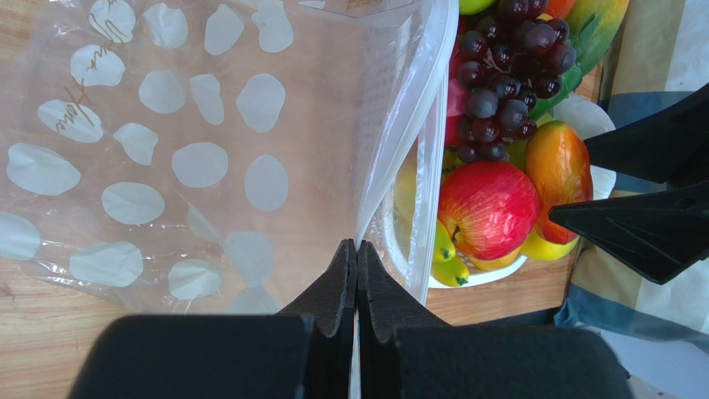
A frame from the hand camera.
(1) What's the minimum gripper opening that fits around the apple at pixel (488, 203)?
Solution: About 7.4 centimeters.
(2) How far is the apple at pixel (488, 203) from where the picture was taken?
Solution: About 26.4 centimeters.
